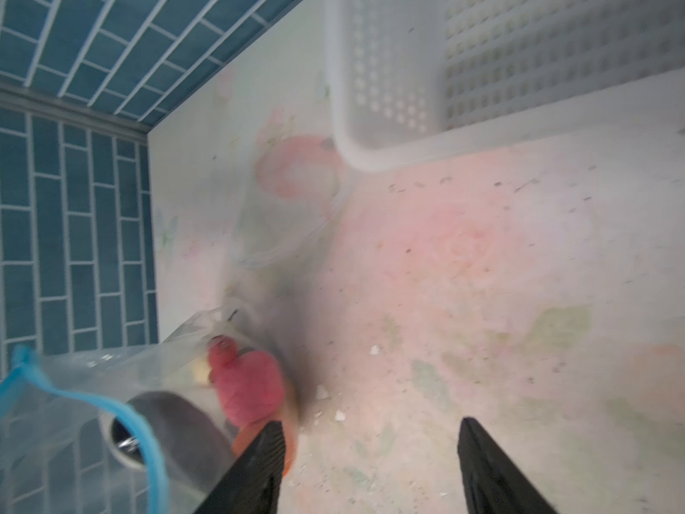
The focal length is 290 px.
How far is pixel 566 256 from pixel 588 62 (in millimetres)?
127

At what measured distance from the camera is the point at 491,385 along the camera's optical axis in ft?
0.761

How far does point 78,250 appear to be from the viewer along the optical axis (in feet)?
2.060

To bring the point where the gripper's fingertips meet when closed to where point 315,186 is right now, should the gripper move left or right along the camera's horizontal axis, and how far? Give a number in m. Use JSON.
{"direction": "left", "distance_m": 0.038}

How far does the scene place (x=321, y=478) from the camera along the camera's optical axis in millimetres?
356

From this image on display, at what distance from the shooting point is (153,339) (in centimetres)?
70.4

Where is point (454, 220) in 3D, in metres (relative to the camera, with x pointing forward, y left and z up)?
(0.254, -0.101, 0.030)

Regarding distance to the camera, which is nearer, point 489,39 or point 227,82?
point 489,39

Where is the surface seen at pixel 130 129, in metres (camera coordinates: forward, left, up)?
(0.691, 0.461, 0.260)

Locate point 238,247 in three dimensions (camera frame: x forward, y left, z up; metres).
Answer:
(0.473, 0.161, 0.012)

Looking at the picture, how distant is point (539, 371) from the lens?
0.689ft

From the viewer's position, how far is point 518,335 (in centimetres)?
22.0

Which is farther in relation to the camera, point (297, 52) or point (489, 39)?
point (297, 52)

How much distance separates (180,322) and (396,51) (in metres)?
0.591

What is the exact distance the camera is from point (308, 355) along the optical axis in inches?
14.65

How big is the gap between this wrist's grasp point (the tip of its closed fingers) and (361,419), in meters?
0.255

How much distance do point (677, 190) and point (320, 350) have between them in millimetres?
339

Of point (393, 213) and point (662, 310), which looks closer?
point (662, 310)

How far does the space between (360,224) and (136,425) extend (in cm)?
23.7

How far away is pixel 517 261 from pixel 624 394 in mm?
108

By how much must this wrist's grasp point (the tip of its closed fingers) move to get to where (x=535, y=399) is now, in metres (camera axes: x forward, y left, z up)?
(0.119, -0.145, -0.050)

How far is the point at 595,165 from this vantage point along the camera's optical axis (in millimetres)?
190

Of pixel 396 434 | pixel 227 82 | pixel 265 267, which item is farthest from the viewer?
pixel 227 82

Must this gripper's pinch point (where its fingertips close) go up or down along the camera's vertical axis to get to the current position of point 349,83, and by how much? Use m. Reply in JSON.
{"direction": "up", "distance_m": 0.167}

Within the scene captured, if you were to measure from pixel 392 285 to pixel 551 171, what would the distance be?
0.530ft

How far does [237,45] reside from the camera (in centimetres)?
49.4

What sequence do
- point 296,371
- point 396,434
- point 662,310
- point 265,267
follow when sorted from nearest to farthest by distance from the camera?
point 662,310, point 396,434, point 296,371, point 265,267
